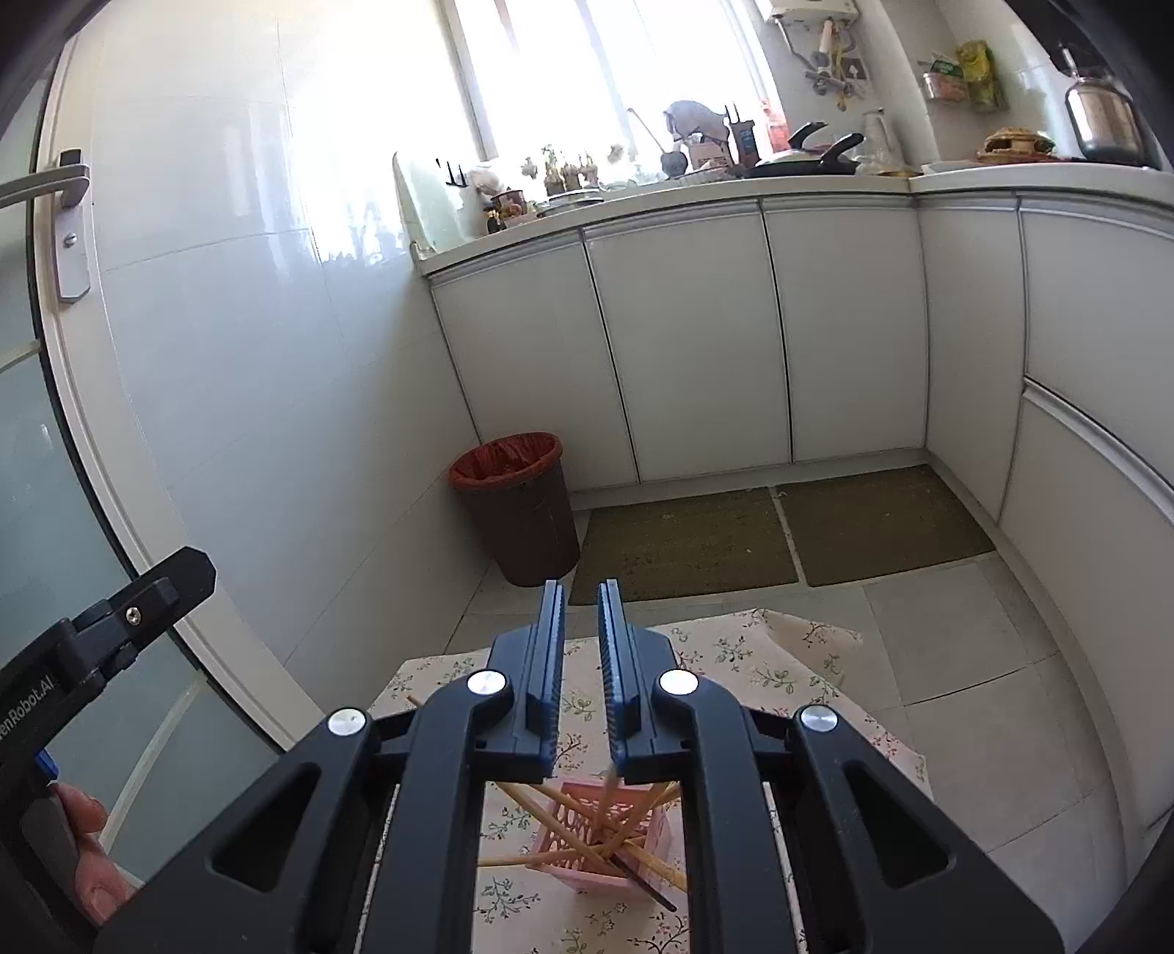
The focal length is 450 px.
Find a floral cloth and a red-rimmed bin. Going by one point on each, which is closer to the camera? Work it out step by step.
Floral cloth: at (780, 664), depth ≈ 39.8 cm
Red-rimmed bin: at (511, 485), depth ≈ 90.9 cm
Compare the depths: 39.8 < 90.9
Closer to the camera: floral cloth
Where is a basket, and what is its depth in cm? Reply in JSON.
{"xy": [654, 829], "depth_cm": 22.1}
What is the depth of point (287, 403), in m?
0.592
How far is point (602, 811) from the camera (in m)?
0.247
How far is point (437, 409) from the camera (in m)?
1.024
